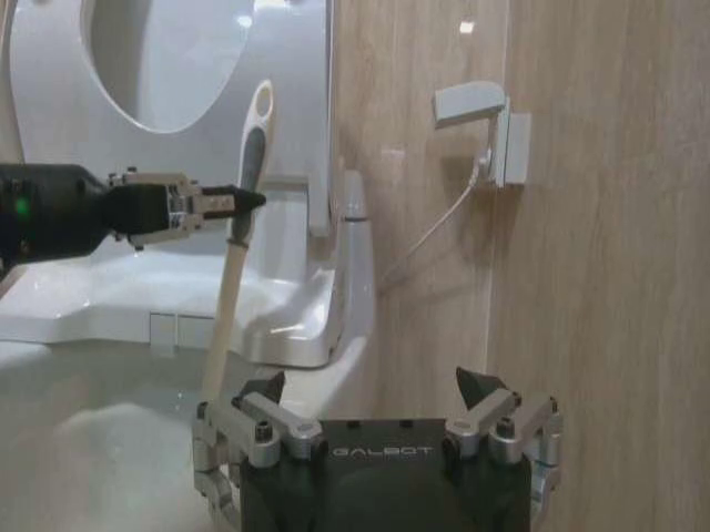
<question>Does the toilet brush near (236, 233) lie beyond 20 cm of the camera?
1: Yes
2: No</question>
<answer>1</answer>
<question>I'd like the distance from the camera to the spot at pixel (416, 131).
1: 141.7 cm
2: 72.6 cm</question>
<answer>2</answer>
<question>What is the distance between the toilet brush near (236, 233) and the spot at pixel (416, 131), measured point to point?
1: 50.5 cm
2: 73.9 cm</question>
<answer>1</answer>
<question>What depth does the camera see the spot at pixel (371, 119) at?
1: 73.1 cm
2: 22.4 cm
3: 40.5 cm</question>
<answer>1</answer>
<question>Which one's further back, the spot at pixel (614, 185) or the spot at pixel (488, 73)?
1: the spot at pixel (614, 185)
2: the spot at pixel (488, 73)</question>
<answer>2</answer>
<question>Compare the depth of the spot at pixel (459, 167) and the spot at pixel (622, 59). Which is farther?
1: the spot at pixel (622, 59)
2: the spot at pixel (459, 167)</question>
<answer>2</answer>
